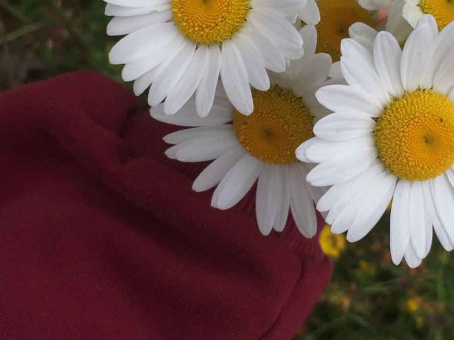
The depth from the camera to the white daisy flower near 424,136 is 204mm.
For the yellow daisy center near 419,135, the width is 22mm.
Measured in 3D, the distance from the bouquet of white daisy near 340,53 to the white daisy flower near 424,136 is 31mm.
